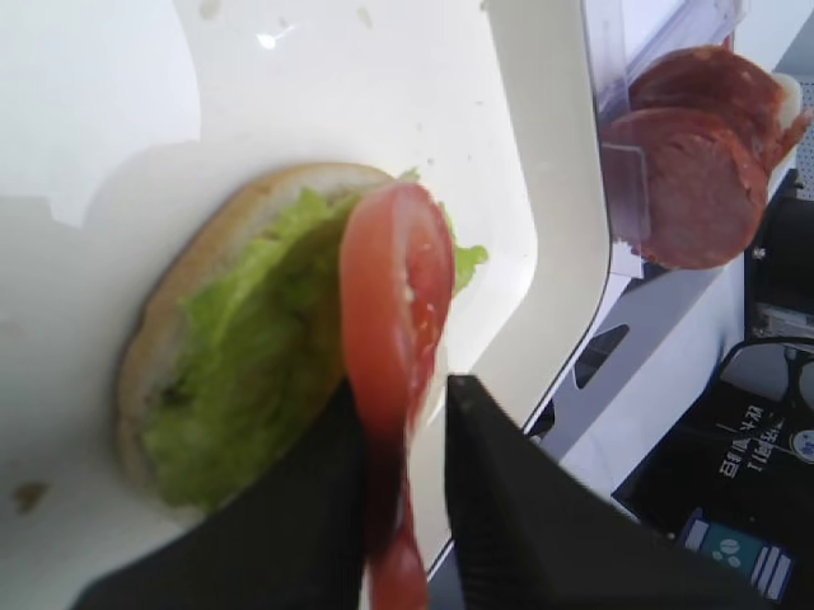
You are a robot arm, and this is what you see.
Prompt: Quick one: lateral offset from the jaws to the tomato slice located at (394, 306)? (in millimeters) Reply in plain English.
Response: 3 millimetres left to line up with the tomato slice located at (394, 306).

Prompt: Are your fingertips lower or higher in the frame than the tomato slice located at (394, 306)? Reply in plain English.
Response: The fingertips are lower in the frame.

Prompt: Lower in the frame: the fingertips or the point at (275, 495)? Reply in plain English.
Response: In the frame, the point at (275, 495) appears lower than the fingertips.

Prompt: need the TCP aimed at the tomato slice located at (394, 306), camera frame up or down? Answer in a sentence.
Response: Head up to aim at the tomato slice located at (394, 306).

